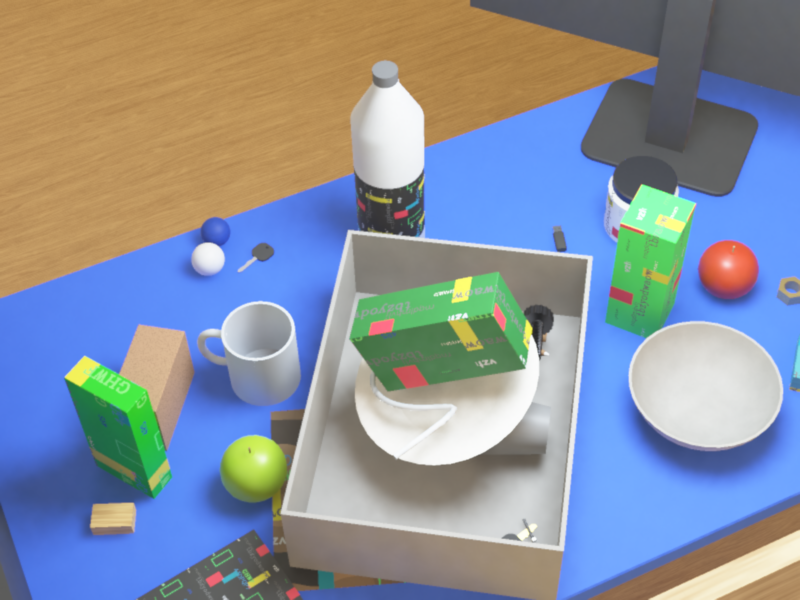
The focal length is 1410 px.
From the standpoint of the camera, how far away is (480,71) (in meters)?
3.256

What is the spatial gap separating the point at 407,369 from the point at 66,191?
1670 mm

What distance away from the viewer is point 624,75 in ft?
10.622

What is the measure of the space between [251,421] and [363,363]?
6.30 inches

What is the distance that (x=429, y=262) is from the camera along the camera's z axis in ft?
5.736

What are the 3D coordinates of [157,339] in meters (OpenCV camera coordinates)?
(-0.289, 0.047, 1.676)

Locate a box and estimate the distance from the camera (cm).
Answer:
(442, 332), 152.7 cm

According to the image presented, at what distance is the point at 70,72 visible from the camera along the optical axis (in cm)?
328.5

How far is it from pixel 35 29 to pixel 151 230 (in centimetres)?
73.2

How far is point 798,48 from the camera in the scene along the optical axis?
176.8 centimetres

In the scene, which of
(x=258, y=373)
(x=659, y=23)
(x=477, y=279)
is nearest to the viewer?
(x=477, y=279)

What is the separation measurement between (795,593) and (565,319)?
0.747 meters

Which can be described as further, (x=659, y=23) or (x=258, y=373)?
(x=659, y=23)

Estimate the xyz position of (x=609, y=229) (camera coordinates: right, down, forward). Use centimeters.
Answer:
(27.7, -9.3, 185.8)

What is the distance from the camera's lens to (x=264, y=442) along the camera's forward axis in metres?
1.609

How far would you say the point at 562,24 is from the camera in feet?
6.239

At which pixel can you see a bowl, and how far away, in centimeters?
(705, 385), 171.9 centimeters

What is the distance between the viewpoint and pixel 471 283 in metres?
1.533

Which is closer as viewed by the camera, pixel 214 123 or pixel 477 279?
pixel 477 279
